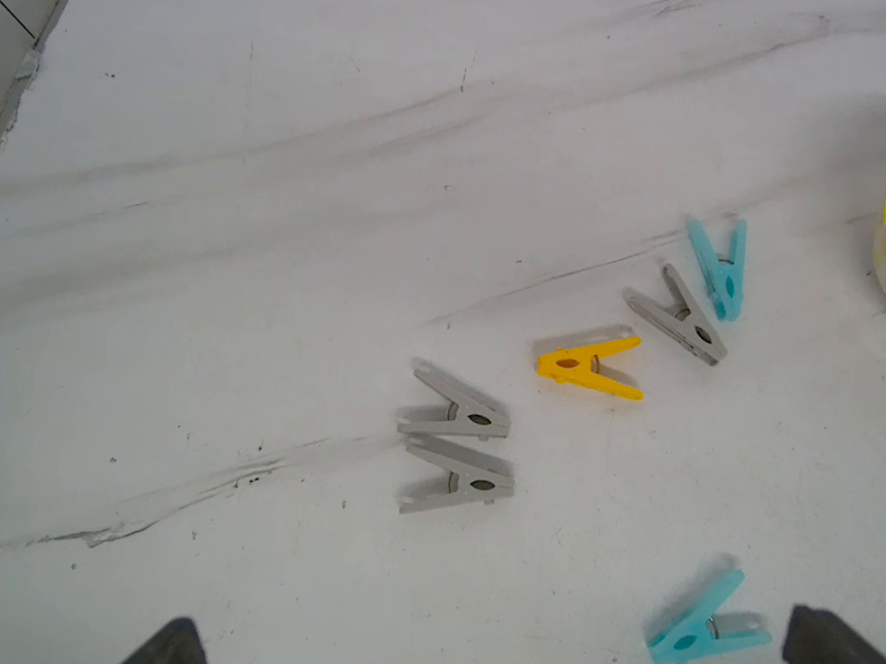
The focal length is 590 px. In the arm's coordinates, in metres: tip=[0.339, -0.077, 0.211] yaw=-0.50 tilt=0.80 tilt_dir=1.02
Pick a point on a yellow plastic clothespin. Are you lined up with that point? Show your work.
Yellow plastic clothespin: pixel (575, 364)
Going straight down, the gripper lands at: (457, 557)
Gap right in the picture ≈ 0.060 m
Gap up in the picture ≈ 0.088 m
Picture right, in the arm's axes = (cos(yaw), sin(yaw)) = (cos(-0.50), sin(-0.50)) = (0.878, -0.479)
Picture up, in the arm's axes = (-sin(yaw), cos(yaw)) = (0.479, 0.878)
Move = gap right · picture right + gap up · picture up = 0.060 · (0.878, -0.479) + 0.088 · (0.479, 0.878) = (0.095, 0.049) m
Target = tip + move = (0.339, -0.077) + (0.095, 0.049) = (0.434, -0.028) m
Length of the move = √(0.095² + 0.049²) = 0.107 m
Lined up (within 0.02 m)? 0.107 ≥ 0.02, so no
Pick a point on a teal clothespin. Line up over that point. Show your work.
Teal clothespin: pixel (692, 639)
Going straight down, the gripper lands at: (457, 557)
Gap right in the picture ≈ 0.108 m
Gap up in the picture ≈ -0.032 m
Picture right, in the arm's axes = (cos(yaw), sin(yaw)) = (cos(-0.50), sin(-0.50)) = (0.878, -0.479)
Picture up, in the arm's axes = (-sin(yaw), cos(yaw)) = (0.479, 0.878)
Move = gap right · picture right + gap up · picture up = 0.108 · (0.878, -0.479) + (-0.032) · (0.479, 0.878) = (0.079, -0.080) m
Target = tip + move = (0.339, -0.077) + (0.079, -0.080) = (0.418, -0.157) m
Length of the move = √(0.079² + (-0.080)²) = 0.112 m
Lined up already (within 0.02 m)? 0.112 ≥ 0.02, so no
